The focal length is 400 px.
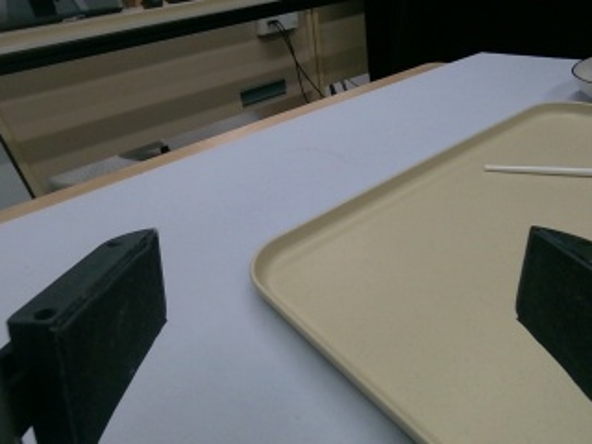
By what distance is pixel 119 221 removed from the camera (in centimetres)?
34.4

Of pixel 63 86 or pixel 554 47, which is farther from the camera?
pixel 63 86

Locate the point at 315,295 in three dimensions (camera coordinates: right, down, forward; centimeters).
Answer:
(1.1, 4.2, 23.2)

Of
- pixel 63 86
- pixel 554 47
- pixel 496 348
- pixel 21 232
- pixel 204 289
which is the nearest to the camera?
pixel 496 348

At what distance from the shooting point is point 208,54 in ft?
4.498

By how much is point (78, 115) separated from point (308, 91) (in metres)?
0.860

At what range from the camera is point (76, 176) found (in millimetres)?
1286

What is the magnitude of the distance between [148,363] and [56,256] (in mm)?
157

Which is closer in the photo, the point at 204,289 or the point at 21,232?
the point at 204,289

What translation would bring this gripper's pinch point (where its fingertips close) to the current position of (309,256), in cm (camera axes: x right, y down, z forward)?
(-0.1, 1.5, 15.0)

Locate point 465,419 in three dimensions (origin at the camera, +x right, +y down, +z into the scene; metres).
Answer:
(0.068, 0.079, 0.159)

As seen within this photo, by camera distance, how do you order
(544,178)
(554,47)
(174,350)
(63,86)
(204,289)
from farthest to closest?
(63,86) > (554,47) > (544,178) > (204,289) > (174,350)

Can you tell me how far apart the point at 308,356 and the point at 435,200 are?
0.163 meters

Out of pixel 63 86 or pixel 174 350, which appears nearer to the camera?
pixel 174 350

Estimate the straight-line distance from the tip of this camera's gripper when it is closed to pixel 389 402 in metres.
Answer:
0.086

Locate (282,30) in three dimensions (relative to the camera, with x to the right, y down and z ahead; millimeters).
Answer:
(-51, -707, 1478)

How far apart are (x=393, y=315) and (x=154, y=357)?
0.127 meters

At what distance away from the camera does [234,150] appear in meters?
0.447

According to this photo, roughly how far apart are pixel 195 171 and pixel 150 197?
0.057 m

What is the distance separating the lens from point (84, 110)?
122.4cm

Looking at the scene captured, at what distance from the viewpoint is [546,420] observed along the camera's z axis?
15.4 centimetres

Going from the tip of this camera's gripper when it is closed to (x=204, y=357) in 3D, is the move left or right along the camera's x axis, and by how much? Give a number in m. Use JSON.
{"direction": "left", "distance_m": 0.057}

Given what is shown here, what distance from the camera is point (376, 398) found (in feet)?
0.541

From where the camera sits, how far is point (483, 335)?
19.1 centimetres

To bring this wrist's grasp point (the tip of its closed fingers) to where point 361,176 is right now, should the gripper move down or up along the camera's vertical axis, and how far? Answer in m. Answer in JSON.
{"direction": "up", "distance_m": 0.047}

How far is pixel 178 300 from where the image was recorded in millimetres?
246

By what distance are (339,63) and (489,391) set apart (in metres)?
1.653
